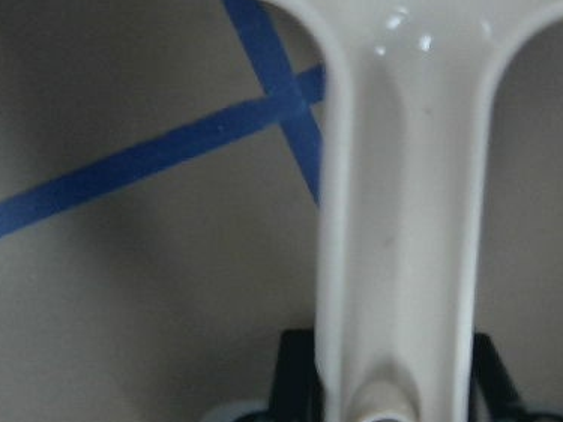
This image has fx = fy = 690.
(1) What's the camera depth reading for the point at (407,75)? Roughly is fine.
Solution: 138 mm.
(2) The point at (287,343) and the point at (523,377): which is further from the camera?
Solution: The point at (523,377).
(3) Is the distance from the camera to the point at (371,281) greater than the distance to the point at (298,271)?
Solution: No.
(4) In three-dimensional space, how far apart are the point at (371,281) and the point at (287,343)? Roughly is fine.
Solution: 21 mm.
(5) Range to the point at (0,340)? Roughly is fine.
Solution: 215 mm.
(6) Please tell me the depth of the point at (311,305) as seen from the camera. Roughly is fine.
Solution: 213 mm.
(7) So how far is the point at (298,271) from the point at (311,305)? Roughly is fine.
Solution: 12 mm.
